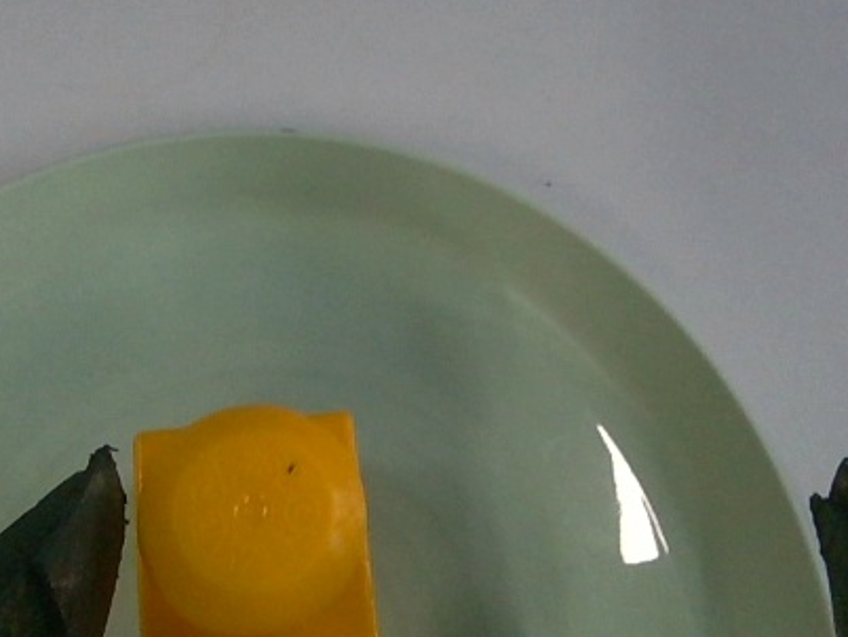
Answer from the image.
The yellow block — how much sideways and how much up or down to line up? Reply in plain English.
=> That's 2.3 cm to the left and 0.3 cm down.
